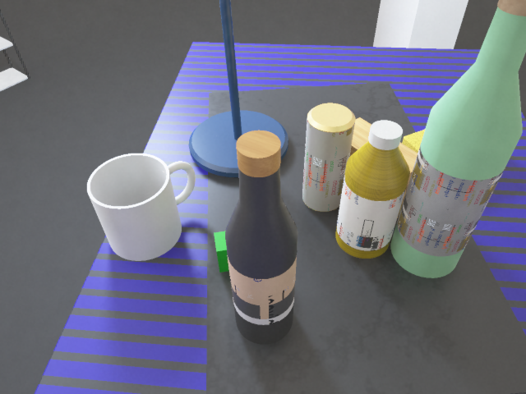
- range to point (x=314, y=151): 495 mm
- depth of the can seen at (x=326, y=155): 491 mm
- viewer distance to point (x=366, y=185): 432 mm
- depth at the mug seen at (x=145, y=219): 469 mm
- sensor-to-bottle seen at (x=261, y=243) distance: 332 mm
- camera proximity point (x=80, y=215) vs point (x=277, y=84): point (x=277, y=84)
- camera-to-point (x=266, y=382) distance: 411 mm
